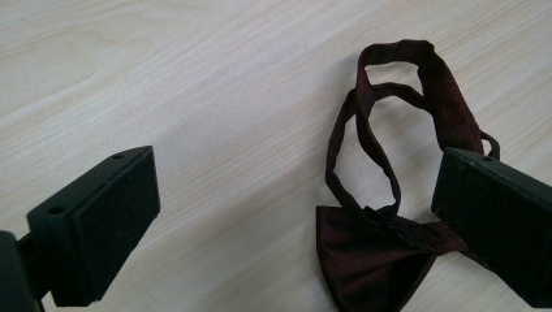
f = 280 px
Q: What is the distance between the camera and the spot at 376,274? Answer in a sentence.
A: The distance between the lens and the spot at 376,274 is 13.2 cm.
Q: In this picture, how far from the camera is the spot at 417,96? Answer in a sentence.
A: The spot at 417,96 appears at a camera distance of 15.5 cm.
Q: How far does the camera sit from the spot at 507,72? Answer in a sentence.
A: The camera is separated from the spot at 507,72 by 17.2 cm.
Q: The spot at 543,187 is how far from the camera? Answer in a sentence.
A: The camera sees the spot at 543,187 at a depth of 6.6 cm.
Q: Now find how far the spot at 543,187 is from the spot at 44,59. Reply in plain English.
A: Straight-line distance, the spot at 44,59 to the spot at 543,187: 20.5 cm.
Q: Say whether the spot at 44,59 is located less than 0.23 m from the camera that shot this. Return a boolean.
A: true
